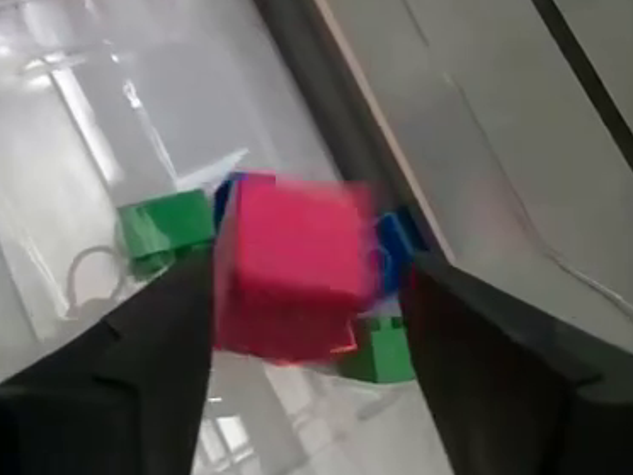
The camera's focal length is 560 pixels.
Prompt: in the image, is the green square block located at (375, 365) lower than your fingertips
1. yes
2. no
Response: 1.

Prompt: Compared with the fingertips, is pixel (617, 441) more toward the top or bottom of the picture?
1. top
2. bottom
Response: 2.

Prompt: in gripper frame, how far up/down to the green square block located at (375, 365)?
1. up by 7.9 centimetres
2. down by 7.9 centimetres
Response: 2.

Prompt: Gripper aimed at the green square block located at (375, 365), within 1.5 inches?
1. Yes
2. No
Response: 2.

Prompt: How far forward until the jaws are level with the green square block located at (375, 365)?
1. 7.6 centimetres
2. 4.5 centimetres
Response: 1.

